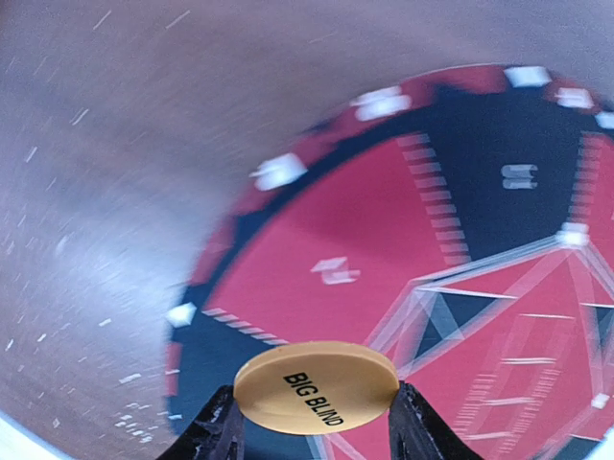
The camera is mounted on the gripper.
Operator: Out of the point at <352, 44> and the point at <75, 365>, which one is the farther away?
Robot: point at <75, 365>
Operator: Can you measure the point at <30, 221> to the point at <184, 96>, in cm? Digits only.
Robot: 13.5
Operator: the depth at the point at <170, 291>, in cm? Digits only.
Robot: 16.9
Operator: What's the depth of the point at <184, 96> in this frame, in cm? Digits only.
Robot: 14.9
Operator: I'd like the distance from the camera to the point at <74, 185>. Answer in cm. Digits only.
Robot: 15.5
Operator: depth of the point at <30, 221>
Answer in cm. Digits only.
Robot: 15.8
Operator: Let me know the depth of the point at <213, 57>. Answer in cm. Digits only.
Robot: 14.5
